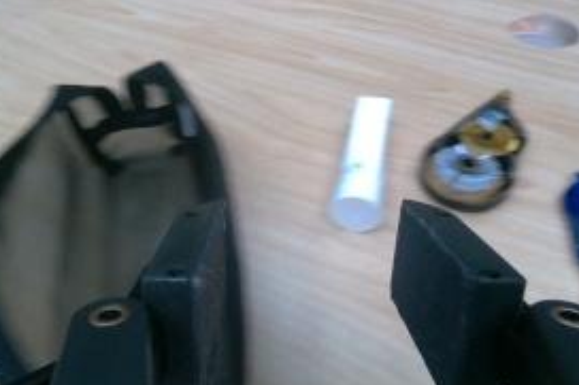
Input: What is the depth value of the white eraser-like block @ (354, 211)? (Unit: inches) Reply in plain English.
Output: Along the camera's viewing axis, the white eraser-like block @ (354, 211) is 9.1 in out.
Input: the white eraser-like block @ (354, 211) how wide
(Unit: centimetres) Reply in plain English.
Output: For the white eraser-like block @ (354, 211), the width is 2.1 cm.
